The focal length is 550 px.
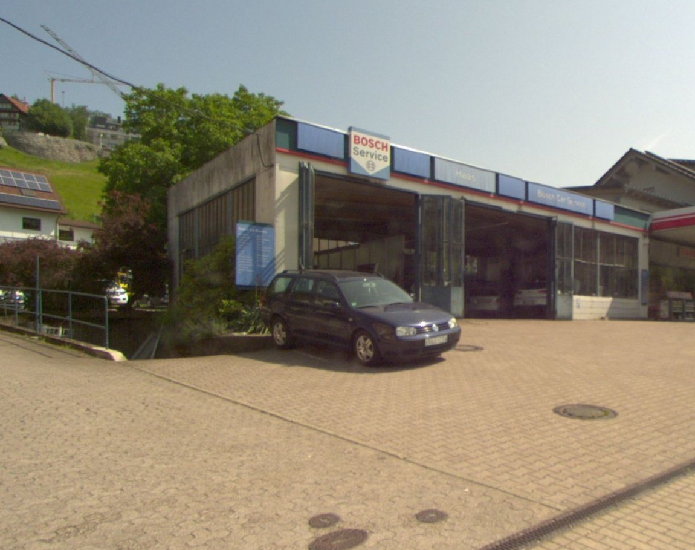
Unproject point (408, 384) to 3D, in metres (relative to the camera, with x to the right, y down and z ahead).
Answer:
(0.96, 1.64, 8.20)

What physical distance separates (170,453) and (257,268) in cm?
849

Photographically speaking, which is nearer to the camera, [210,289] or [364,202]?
[210,289]

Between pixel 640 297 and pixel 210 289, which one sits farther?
pixel 640 297

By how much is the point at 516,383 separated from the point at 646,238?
18249 millimetres

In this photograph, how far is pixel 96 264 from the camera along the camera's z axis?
2073 cm

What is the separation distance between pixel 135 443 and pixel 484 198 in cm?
1397

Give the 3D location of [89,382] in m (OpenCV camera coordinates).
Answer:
(-3.65, 1.64, 9.31)

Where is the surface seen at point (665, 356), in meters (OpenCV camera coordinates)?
(6.35, 1.57, 9.80)

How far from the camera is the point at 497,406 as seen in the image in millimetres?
6515

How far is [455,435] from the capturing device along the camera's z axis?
570 cm

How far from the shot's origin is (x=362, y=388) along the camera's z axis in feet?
26.6

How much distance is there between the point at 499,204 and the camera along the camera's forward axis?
58.9 ft

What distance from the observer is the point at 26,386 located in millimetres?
9043

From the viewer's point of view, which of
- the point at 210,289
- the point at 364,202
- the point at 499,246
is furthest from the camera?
the point at 499,246

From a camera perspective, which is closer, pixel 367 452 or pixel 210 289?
pixel 367 452

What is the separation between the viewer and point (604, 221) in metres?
20.7

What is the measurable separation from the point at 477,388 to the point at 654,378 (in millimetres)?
3030

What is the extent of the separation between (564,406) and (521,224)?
1783 centimetres

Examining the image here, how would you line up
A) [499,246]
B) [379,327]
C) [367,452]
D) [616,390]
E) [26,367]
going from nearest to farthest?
1. [367,452]
2. [616,390]
3. [379,327]
4. [26,367]
5. [499,246]

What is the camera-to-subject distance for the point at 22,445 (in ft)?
20.0

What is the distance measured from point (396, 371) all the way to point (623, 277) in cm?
1847

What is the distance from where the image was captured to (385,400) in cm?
733
